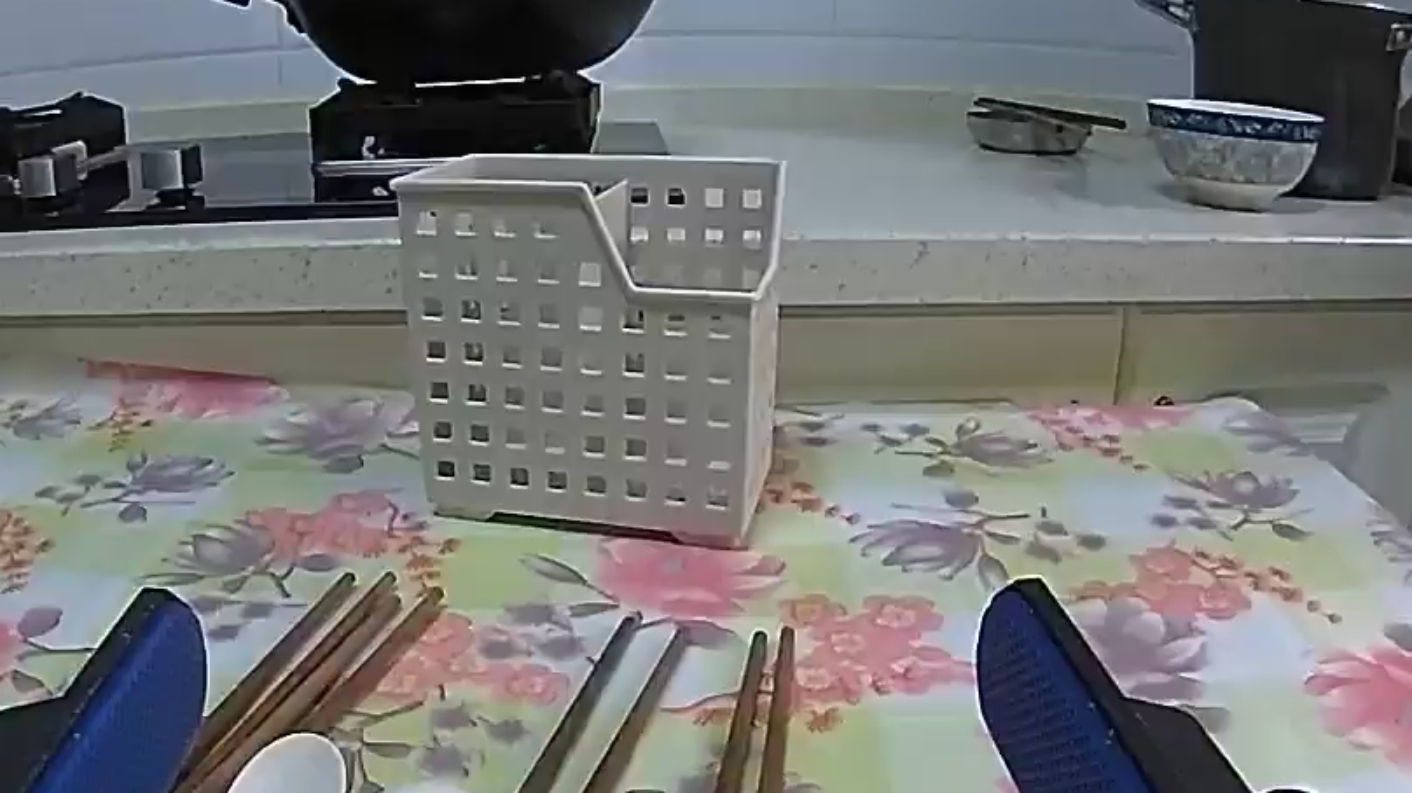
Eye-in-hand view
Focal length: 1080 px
In the image, does the white basket at (591, 308) appear up or down from the black wok at (484, 16)?
Down
Quick check: is the white basket at (591, 308) narrow enough for fingers that open to 300 millimetres?
Yep
compared to the white basket at (591, 308), is the black wok at (484, 16) farther from or closer to the camera?
Farther
Give the horizontal direction the black wok at (484, 16) has to move in to be centred in the image.
Right
